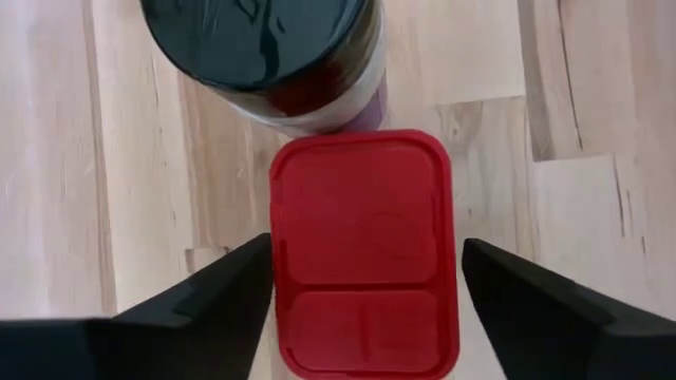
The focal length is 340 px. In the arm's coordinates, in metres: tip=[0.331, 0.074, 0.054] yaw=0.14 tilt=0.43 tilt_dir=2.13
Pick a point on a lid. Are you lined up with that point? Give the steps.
Lid: at (364, 246)
Where the gripper would land: (372, 251)
Gap right in the picture ≈ 0.000 m
Gap up in the picture ≈ 0.004 m
Picture right, in the arm's axes = (cos(yaw), sin(yaw)) = (cos(0.14), sin(0.14)) = (0.990, 0.140)
Picture up, in the arm's axes = (-sin(yaw), cos(yaw)) = (-0.140, 0.990)
Move = gap right × picture right + gap up × picture up = 0.000 × (0.990, 0.140) + 0.004 × (-0.140, 0.990) = (-0.001, 0.004) m
Target = tip + move = (0.331, 0.074) + (-0.001, 0.004) = (0.330, 0.078) m
Distance to move = √((-0.001)² + 0.004²) = 0.004 m
Lined up (within 0.02 m)? 0.004 < 0.02, so yes
